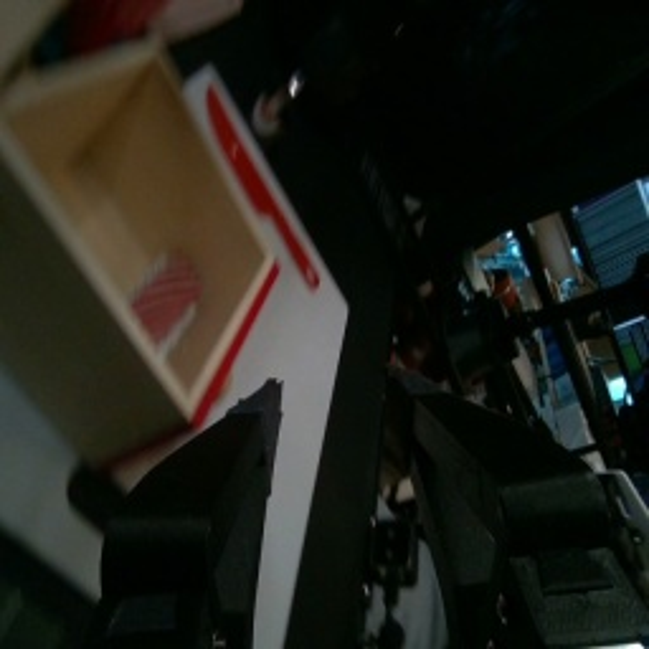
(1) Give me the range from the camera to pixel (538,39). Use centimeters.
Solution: 64.3
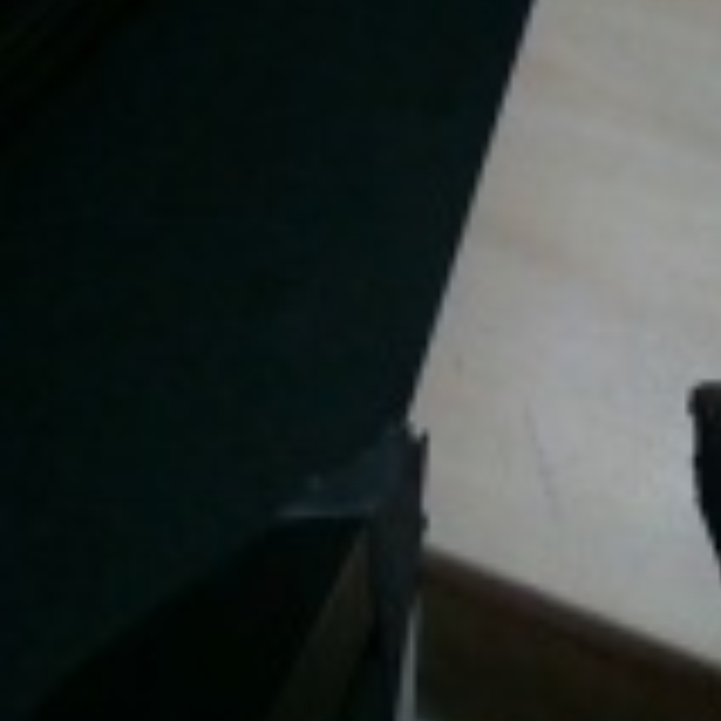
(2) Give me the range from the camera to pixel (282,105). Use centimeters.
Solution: 36.2
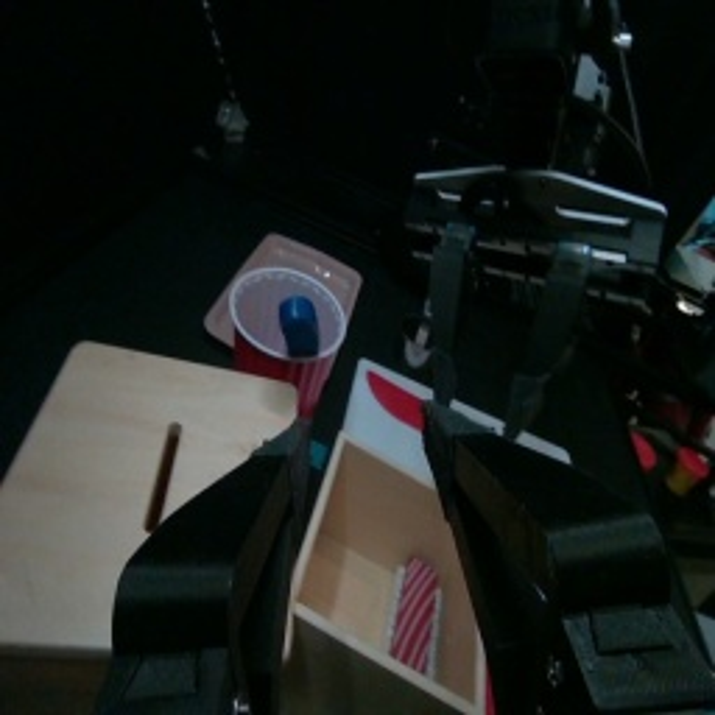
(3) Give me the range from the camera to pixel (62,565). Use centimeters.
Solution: 18.9
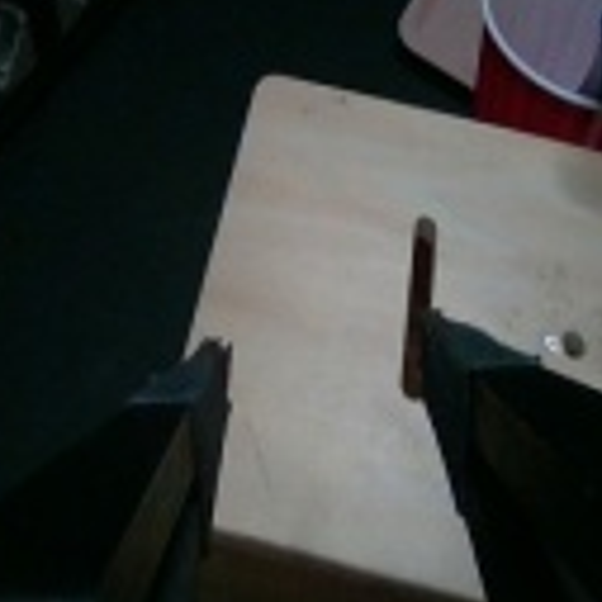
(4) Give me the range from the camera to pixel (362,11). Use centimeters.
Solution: 44.6
